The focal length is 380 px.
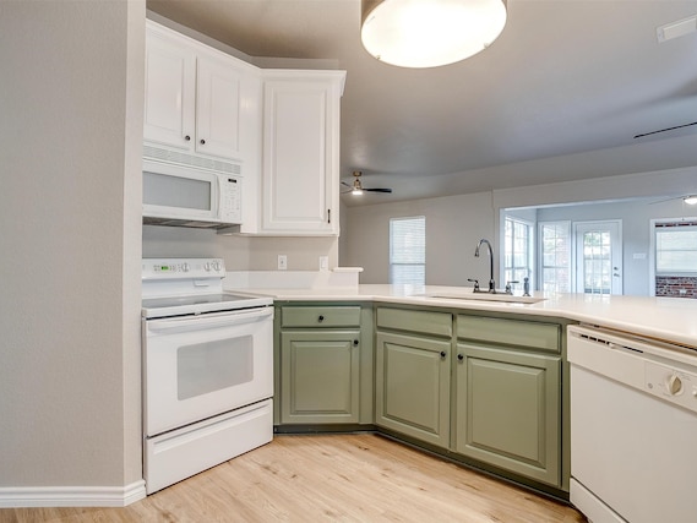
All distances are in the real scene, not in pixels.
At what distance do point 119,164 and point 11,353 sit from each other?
927mm

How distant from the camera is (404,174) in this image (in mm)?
6432

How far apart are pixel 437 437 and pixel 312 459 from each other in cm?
68

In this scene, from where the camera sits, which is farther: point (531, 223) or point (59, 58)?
point (531, 223)

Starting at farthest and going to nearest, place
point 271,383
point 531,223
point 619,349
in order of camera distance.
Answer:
point 531,223, point 271,383, point 619,349

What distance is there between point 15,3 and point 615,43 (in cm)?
340

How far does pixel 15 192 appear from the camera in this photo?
1598 millimetres

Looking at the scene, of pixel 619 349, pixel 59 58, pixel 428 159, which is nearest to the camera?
pixel 619 349

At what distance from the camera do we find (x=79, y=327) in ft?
5.39

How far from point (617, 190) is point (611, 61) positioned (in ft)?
9.44

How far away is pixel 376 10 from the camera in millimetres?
1289

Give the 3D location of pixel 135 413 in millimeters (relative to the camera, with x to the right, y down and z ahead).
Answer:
(-958, 683, 1689)

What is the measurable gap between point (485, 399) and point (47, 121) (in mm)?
2372

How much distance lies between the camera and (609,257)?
7220 millimetres

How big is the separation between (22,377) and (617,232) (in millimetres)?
8466

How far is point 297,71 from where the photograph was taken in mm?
2552

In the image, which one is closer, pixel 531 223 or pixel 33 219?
pixel 33 219

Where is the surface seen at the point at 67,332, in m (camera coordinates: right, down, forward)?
(-1.23, 0.31, 1.63)

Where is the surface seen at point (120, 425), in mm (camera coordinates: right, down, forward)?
(-1008, 726, 1662)

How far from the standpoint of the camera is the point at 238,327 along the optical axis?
203cm

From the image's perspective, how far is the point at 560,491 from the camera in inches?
67.6

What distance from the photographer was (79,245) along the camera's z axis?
165 centimetres

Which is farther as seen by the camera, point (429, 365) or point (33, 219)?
point (429, 365)
